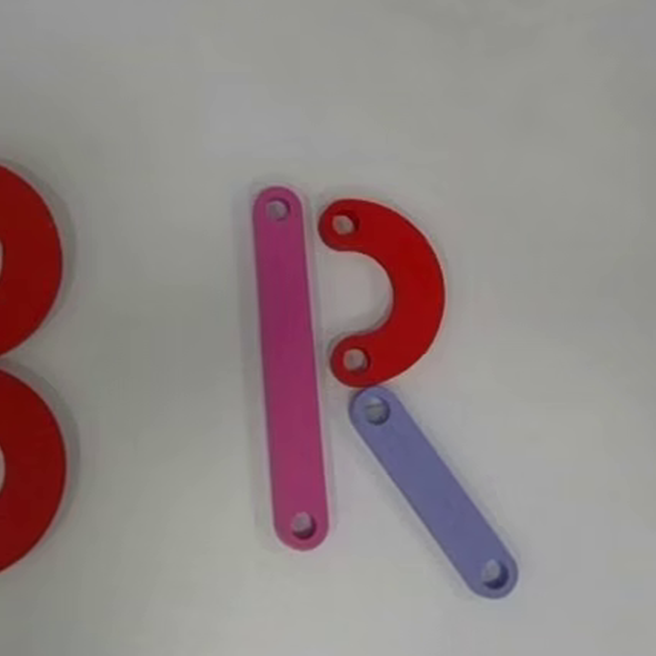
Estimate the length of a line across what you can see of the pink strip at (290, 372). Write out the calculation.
Real size: about 13.0 cm
Edges: (278, 187), (302, 549)
Apparent size = sqrt((302 - 278)^2 + (549 - 187)^2) = 363 px
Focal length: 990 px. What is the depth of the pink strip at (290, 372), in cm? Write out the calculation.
Distance from the camera = focal length * real size / apparent size = 990 * 13.0 / 363 = 35.5 cm
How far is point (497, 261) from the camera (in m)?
0.377
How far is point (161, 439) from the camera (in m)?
0.345
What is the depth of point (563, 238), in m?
0.384
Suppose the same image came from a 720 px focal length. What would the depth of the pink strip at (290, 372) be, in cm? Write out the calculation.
Distance from the camera = focal length * real size / apparent size = 720 * 13.0 / 363 = 25.8 cm
